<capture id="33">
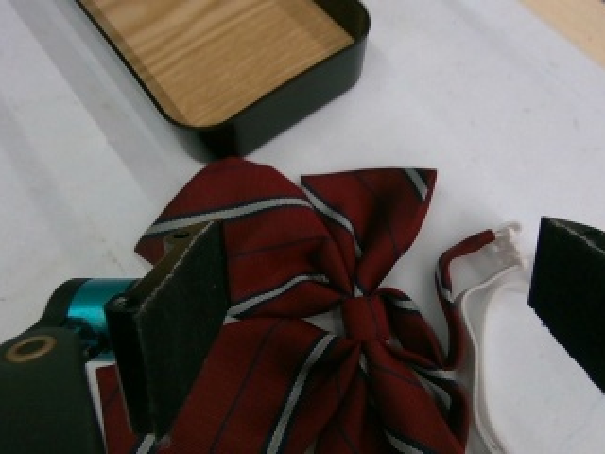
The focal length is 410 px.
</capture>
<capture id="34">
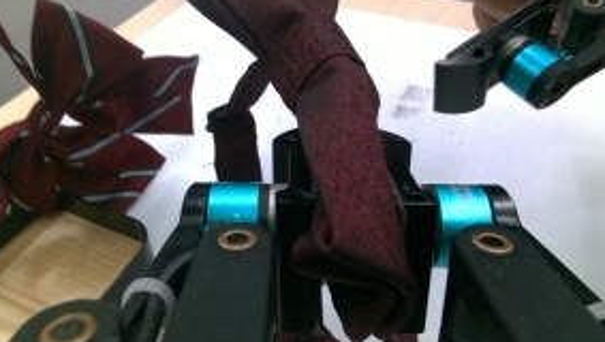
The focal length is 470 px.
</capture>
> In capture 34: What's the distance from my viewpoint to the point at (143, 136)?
0.374 m
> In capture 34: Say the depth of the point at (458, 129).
0.379 m
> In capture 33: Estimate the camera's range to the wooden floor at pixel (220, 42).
0.200 m
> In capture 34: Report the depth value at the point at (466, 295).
0.069 m
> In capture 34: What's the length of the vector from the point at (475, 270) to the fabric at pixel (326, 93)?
0.040 m
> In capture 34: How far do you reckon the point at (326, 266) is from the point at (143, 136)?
0.324 m
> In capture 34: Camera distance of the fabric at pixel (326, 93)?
0.087 m
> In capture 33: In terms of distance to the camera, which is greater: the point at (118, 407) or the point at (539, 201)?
the point at (539, 201)
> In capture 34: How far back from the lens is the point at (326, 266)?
0.083 m
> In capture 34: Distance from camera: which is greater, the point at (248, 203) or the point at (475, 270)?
the point at (248, 203)
